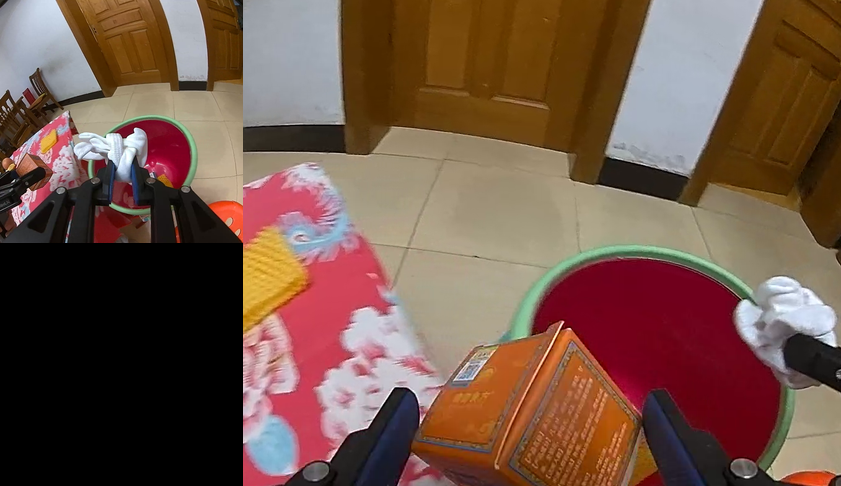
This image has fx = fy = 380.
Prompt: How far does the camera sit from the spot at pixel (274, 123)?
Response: I'd estimate 1228 millimeters.

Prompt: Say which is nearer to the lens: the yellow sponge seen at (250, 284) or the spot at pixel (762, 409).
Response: Going with the yellow sponge seen at (250, 284).

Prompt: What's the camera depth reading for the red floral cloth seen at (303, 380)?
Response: Looks like 186 millimeters.

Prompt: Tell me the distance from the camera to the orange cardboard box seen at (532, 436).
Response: Looks like 80 millimeters.

